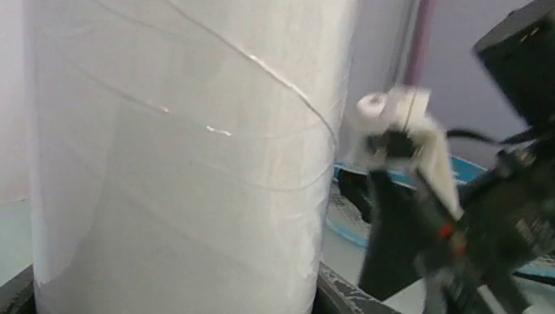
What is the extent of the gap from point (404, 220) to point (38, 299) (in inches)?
12.08

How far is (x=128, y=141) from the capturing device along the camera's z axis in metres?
0.078

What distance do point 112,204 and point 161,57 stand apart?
2.4 cm

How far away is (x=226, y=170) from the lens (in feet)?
0.270

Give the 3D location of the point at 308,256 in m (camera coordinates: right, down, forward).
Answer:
(0.005, 0.018, 0.100)

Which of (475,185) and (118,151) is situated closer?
(118,151)

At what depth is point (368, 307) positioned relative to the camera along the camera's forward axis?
106 mm

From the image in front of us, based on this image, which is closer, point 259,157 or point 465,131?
point 259,157

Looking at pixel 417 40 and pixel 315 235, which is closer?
pixel 315 235

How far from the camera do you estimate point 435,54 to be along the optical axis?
98.4 cm

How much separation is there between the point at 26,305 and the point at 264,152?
0.190 ft

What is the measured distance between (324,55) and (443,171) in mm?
236

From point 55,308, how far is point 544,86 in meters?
0.277

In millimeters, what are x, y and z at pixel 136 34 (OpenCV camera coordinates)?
(-20, -17, 75)

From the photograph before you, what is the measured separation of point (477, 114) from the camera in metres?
0.938

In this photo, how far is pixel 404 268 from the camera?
391 millimetres

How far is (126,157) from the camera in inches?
3.10

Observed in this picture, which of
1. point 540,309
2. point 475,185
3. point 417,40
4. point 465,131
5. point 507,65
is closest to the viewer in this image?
point 507,65

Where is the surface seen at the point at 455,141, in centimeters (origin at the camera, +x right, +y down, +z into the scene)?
(29.1, -2.4, 97.1)

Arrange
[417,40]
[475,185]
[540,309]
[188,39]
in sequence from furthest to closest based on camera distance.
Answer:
[417,40], [540,309], [475,185], [188,39]

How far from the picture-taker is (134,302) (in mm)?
83

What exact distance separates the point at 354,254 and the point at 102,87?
579 millimetres

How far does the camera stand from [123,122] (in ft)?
0.256
